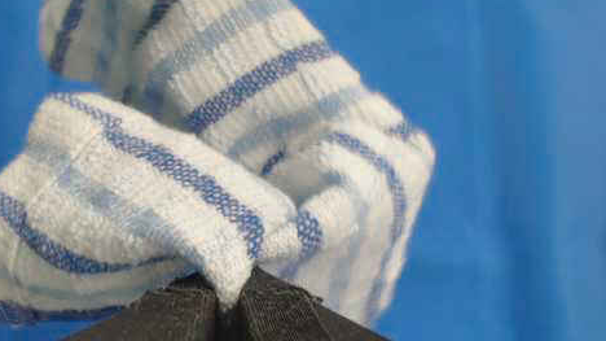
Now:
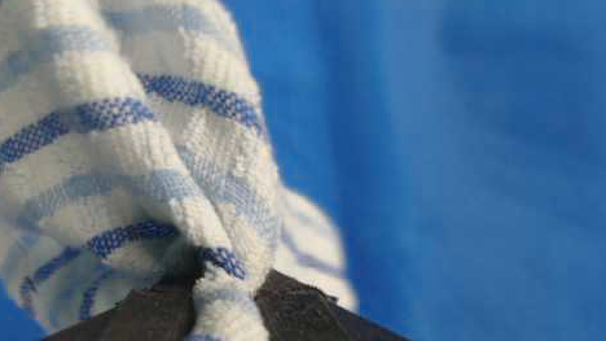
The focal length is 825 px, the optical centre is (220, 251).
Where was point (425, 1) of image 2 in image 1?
[594, 206]
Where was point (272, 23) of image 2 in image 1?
[463, 218]
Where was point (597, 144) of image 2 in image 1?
out of view
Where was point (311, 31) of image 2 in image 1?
[496, 226]
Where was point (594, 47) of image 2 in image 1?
out of view
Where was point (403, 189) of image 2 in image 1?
out of view
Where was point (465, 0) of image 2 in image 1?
out of view
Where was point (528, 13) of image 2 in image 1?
out of view
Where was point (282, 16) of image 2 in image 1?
[472, 212]
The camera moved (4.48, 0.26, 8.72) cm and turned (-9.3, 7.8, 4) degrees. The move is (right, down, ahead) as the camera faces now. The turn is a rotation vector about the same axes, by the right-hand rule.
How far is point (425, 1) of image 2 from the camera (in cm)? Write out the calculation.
In image 1: (594, 206)
Lens distortion: small
With the camera's turn undone = (594, 206) rotated by (9.3, -7.8, -4) degrees = (464, 53)
Shift in y = 53 − 1 = 52 px
Pixels from centre = 53 − 251 = -198 px
Depth = (focal length × move down − pixels from centre × move ahead) ÷ shift = (825 × 0.26 − (-198) × 8.72) ÷ 52 = (214.5 − (-1726.56)) ÷ 52 = 1941.06 ÷ 52 = 37.3 cm
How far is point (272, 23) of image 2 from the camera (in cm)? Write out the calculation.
In image 1: (463, 218)
Lens distortion: small
With the camera's turn undone = (463, 218) rotated by (9.3, -7.8, -4) degrees = (341, 72)
Shift in x = 341 − 272 = 69 px
Pixels from centre = 341 − 220 = 121 px
Depth = (focal length × move right − pixels from centre × move ahead) ÷ shift = (825 × 4.48 − 121 × 8.72) ÷ 69 = (3696 − 1055.12) ÷ 69 = 2640.88 ÷ 69 = 38.3 cm
